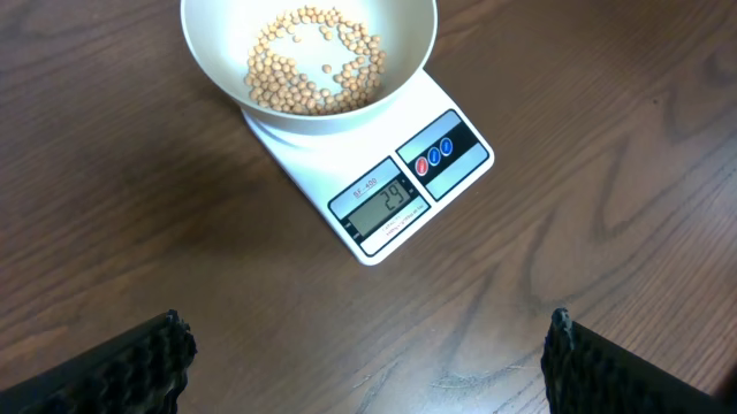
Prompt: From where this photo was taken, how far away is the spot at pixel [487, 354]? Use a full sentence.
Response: From the viewpoint of this photo, the spot at pixel [487, 354] is 29.7 cm away.

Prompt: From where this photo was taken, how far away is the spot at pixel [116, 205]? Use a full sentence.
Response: From the viewpoint of this photo, the spot at pixel [116, 205] is 29.8 cm away.

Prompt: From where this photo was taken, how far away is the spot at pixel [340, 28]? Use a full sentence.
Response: From the viewpoint of this photo, the spot at pixel [340, 28] is 31.2 cm away.

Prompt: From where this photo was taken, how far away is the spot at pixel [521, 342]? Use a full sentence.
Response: From the viewpoint of this photo, the spot at pixel [521, 342] is 30.2 cm away.

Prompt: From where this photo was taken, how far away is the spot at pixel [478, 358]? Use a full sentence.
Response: From the viewpoint of this photo, the spot at pixel [478, 358] is 29.6 cm away.

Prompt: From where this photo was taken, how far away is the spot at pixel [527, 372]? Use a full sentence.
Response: From the viewpoint of this photo, the spot at pixel [527, 372] is 29.7 cm away.

